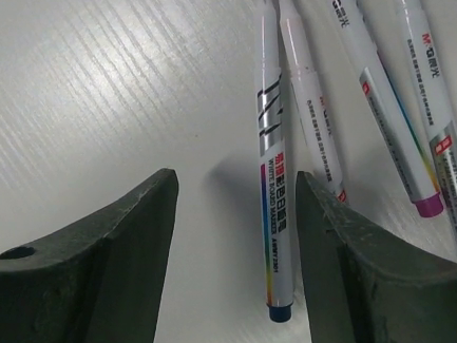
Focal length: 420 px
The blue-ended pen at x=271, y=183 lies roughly 0.010 m from the fingertips.
